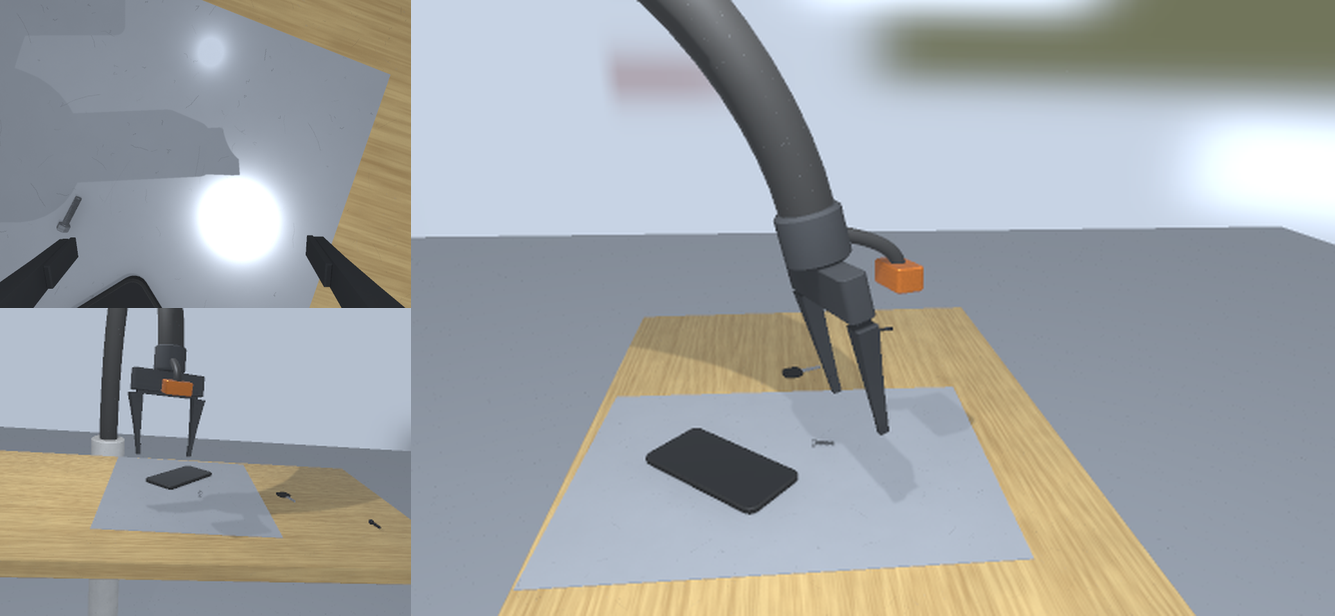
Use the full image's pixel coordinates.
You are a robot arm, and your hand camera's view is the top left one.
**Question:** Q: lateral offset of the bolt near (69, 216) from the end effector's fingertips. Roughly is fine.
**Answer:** 4 in to the left.

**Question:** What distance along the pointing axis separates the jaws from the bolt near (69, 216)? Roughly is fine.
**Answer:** Around 3 in.

